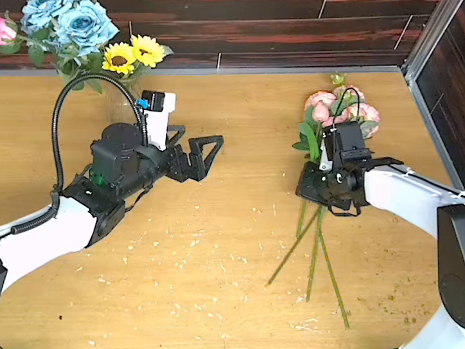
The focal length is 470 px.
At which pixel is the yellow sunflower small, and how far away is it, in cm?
(148, 50), 96.2 cm
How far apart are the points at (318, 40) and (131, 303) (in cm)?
75.7
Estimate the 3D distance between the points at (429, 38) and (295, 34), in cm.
32.3
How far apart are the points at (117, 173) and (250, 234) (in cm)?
40.3
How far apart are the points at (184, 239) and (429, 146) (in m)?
0.615
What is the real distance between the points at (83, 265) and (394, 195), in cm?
56.8
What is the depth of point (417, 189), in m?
0.590
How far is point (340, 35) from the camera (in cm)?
117.6
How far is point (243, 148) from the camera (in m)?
1.077
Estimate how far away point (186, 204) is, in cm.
98.7
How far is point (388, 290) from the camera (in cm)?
87.5
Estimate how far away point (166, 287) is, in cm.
88.1
